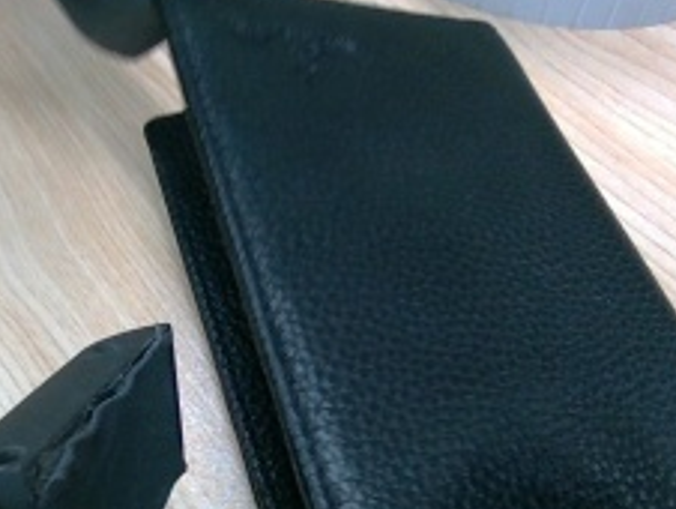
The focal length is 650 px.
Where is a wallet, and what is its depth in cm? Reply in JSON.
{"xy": [471, 381], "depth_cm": 9.6}
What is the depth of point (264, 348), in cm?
9.3
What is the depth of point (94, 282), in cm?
14.6
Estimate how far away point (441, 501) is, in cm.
8.6
